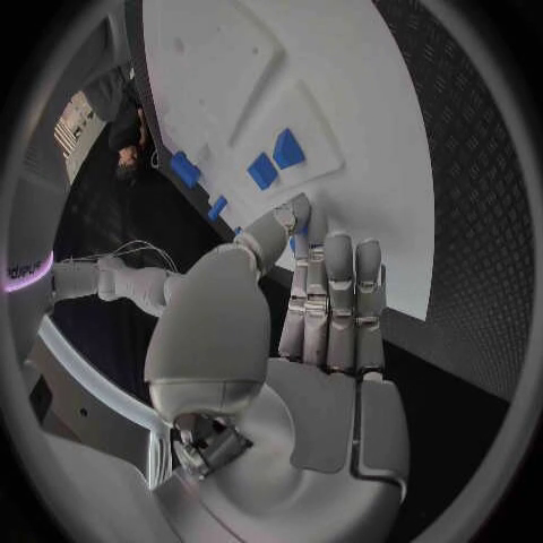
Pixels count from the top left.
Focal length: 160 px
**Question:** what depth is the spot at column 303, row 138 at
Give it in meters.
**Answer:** 0.08m.

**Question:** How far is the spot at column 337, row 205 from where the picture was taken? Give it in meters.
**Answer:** 0.12m.

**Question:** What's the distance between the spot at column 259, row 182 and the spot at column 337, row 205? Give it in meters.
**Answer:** 0.07m.

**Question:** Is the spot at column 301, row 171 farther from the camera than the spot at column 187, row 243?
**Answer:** Nope.

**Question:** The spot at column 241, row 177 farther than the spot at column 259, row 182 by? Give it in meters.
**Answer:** 0.06m.

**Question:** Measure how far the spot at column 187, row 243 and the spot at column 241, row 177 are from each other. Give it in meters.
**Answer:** 0.60m.

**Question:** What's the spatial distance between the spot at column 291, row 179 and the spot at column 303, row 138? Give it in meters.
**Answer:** 0.04m.

